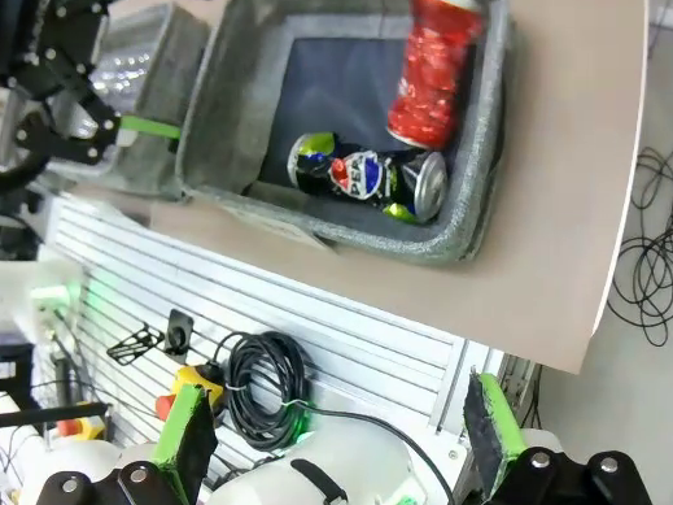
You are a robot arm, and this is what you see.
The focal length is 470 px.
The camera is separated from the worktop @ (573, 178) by 34.1 centimeters.
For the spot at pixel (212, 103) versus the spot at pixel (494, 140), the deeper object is the spot at pixel (212, 103).
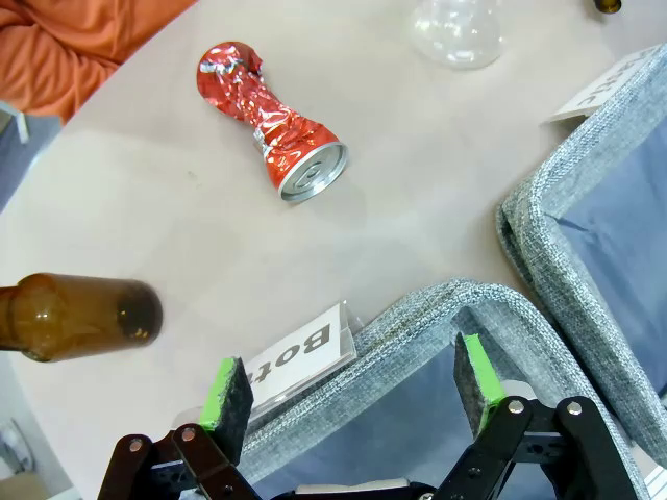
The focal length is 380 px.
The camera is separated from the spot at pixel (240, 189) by 27.2 centimeters.
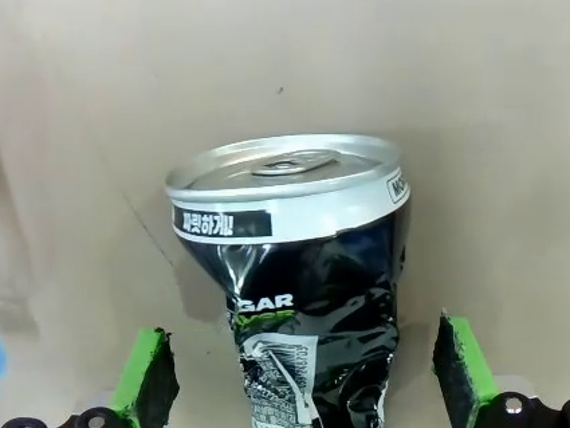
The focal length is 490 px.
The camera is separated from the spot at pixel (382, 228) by 9.9 centimeters.
